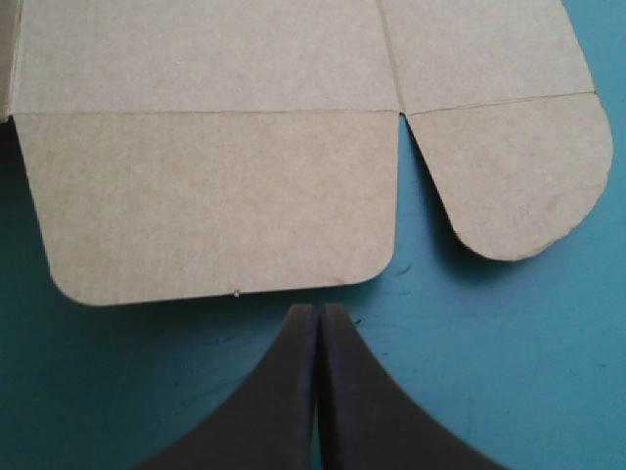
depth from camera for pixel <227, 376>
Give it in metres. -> around 0.205 m
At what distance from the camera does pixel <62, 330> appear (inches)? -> around 8.4 in
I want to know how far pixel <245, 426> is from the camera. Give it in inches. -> around 2.7 in
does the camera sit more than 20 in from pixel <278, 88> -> no
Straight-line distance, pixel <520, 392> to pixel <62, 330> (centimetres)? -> around 19.7 cm
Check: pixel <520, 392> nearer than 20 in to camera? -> yes
